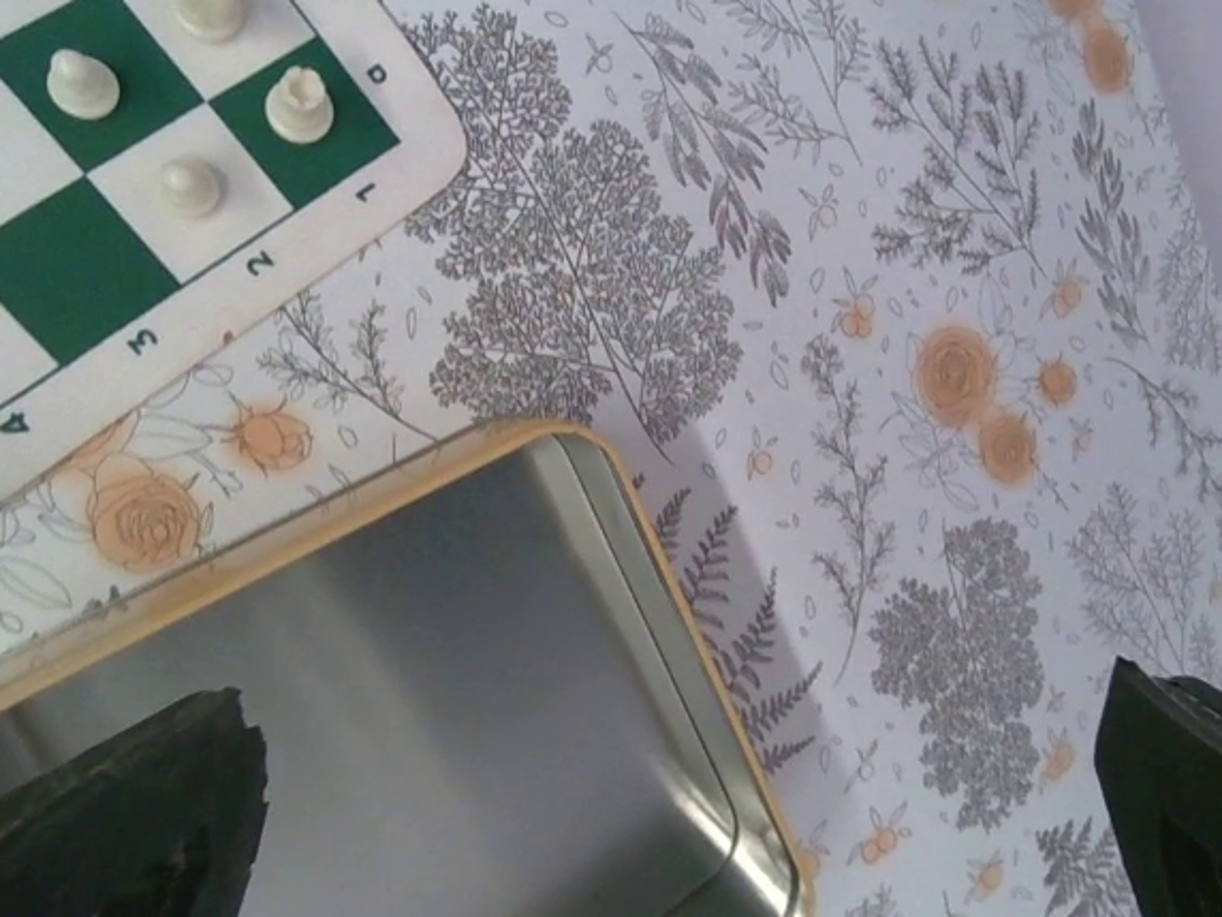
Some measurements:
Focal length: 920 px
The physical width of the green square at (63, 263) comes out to 3.6 cm.
